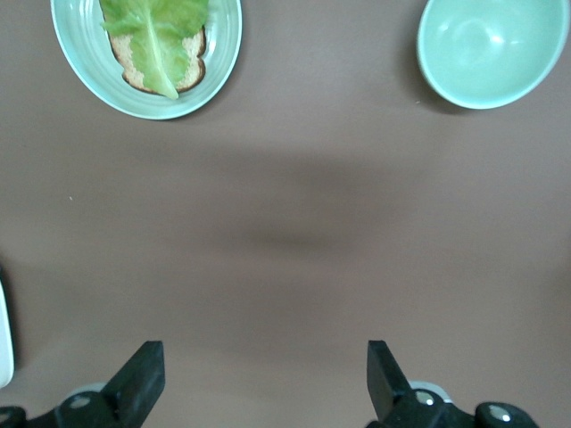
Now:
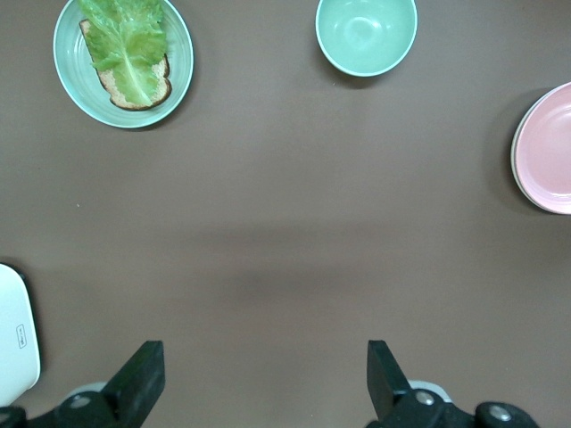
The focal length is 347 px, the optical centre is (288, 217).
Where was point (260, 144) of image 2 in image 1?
[307, 162]
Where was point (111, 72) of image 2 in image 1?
[128, 39]
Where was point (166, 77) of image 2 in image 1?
[200, 56]
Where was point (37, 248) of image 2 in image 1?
[18, 239]
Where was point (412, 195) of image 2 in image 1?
[478, 253]
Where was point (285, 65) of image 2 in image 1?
[360, 66]
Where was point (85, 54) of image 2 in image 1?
[94, 6]
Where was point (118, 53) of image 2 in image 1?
[139, 16]
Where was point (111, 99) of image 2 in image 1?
[124, 75]
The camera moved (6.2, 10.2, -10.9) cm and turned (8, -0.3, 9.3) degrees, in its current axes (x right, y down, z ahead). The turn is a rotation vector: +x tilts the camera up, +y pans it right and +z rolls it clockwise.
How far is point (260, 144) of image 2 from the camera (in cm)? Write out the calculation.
Same point in image 1: (307, 162)
Lens distortion: small
Corrected for the turn = (307, 162) rotated by (-8, 0.3, -9.3) degrees = (303, 208)
Disparity in y = 208 - 144 = 64 px
Pixels from centre = 208 - 217 = -9 px
Depth = (focal length * move down - pixels from centre * move ahead) / disparity = (347 * 10.2 - (-9) * (-10.9)) / 64 = (3539.4 - 98.1) / 64 = 3441.3 / 64 = 53.8 cm
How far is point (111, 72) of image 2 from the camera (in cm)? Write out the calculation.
Same point in image 1: (128, 39)
Lens distortion: small
Corrected for the turn = (128, 39) rotated by (-8, 0.3, -9.3) degrees = (117, 122)
Disparity in y = 122 - 72 = 50 px
Pixels from centre = 122 - 217 = -95 px
Depth = (focal length * move down - pixels from centre * move ahead) / disparity = (347 * 10.2 - (-95) * (-10.9)) / 50 = (3539.4 - 1035.5) / 50 = 2503.9 / 50 = 50.1 cm
